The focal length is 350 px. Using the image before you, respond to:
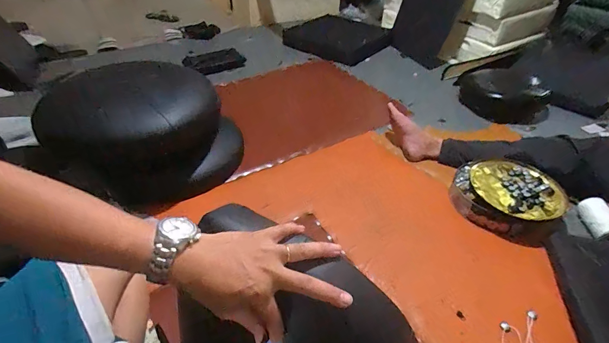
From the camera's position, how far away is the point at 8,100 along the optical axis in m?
1.407

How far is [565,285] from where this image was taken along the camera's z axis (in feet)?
2.836

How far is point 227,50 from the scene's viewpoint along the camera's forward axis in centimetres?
184.3

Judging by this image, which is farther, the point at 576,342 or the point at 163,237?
the point at 576,342

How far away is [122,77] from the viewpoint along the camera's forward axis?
108.2 centimetres

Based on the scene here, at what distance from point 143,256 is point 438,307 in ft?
2.246

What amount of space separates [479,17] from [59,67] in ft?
6.499

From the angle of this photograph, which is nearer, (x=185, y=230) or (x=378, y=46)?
(x=185, y=230)

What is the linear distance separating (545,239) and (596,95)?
51.25 inches

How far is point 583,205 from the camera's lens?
996 millimetres

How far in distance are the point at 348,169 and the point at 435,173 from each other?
0.324 m

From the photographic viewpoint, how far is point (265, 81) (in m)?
1.695

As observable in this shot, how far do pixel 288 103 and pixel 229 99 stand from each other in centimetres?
28.6

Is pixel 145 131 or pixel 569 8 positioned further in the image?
pixel 569 8

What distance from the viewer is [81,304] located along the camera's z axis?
1.635 feet

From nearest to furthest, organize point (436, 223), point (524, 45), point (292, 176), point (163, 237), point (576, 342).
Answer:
point (163, 237)
point (576, 342)
point (436, 223)
point (292, 176)
point (524, 45)

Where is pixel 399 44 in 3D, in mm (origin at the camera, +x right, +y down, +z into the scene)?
(475, -635, 1748)

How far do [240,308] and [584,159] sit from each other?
111.2cm

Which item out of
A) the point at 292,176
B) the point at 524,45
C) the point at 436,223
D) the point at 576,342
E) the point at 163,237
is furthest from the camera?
the point at 524,45

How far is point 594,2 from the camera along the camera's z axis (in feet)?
5.603

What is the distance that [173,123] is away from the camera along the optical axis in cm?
101.4

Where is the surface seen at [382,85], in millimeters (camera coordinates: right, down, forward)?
(389, -430, 1744)

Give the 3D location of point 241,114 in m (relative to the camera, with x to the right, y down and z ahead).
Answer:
(-0.310, -0.283, 1.723)
